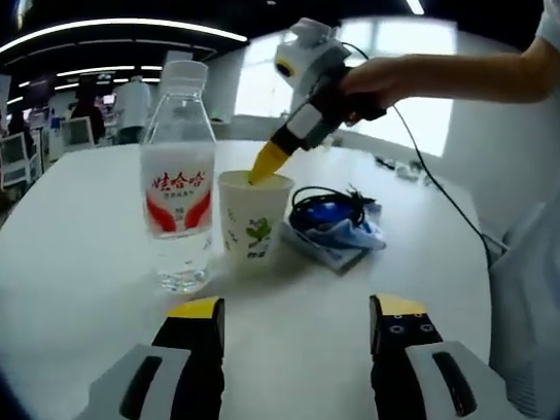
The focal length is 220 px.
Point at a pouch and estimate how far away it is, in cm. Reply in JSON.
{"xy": [336, 238], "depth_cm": 25.1}
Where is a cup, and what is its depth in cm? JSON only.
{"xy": [254, 215], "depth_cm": 17.8}
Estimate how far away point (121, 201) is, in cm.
28.3
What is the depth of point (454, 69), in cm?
14.4
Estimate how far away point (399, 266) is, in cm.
25.2
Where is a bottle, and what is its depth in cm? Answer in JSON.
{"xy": [178, 181], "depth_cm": 12.2}
